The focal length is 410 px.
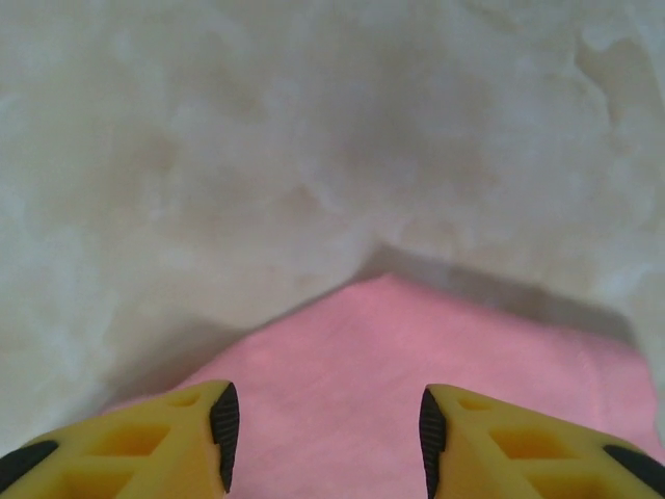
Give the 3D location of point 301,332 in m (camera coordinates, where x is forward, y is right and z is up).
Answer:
(0.141, -0.008, -0.027)

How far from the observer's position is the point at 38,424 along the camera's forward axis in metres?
0.13

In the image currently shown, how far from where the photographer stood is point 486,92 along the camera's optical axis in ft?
0.48

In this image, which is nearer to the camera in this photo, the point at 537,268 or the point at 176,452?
the point at 176,452

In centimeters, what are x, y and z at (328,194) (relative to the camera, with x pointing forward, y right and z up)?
(14.0, 0.1, 2.0)

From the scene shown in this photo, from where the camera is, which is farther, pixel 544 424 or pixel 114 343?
pixel 114 343

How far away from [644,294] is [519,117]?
0.09 metres

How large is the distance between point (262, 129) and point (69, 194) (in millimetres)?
65

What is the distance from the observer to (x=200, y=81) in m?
0.13

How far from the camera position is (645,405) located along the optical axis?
0.531 ft

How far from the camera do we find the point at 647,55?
15.4cm

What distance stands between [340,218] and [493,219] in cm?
5.7

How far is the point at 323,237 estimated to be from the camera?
0.462 ft

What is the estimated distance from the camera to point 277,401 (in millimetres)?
141

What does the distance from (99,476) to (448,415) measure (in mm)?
58

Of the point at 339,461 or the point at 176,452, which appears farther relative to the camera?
the point at 339,461

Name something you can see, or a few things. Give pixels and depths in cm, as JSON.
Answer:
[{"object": "pale counter", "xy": [313, 125], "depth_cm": 13.8}, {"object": "light pink t-shirt", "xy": [416, 355], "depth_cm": 14.7}]

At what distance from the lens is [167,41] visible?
5.14 inches
